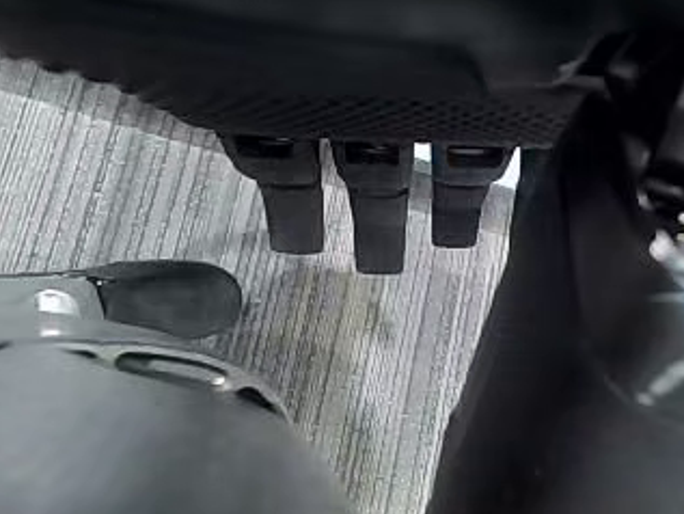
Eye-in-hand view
| nearer the camera, point (331, 296) or point (24, 435) | point (24, 435) |
| point (370, 156) distance to camera | 5 inches |
| excess range of point (59, 141) relative to point (467, 117) | 19 inches |
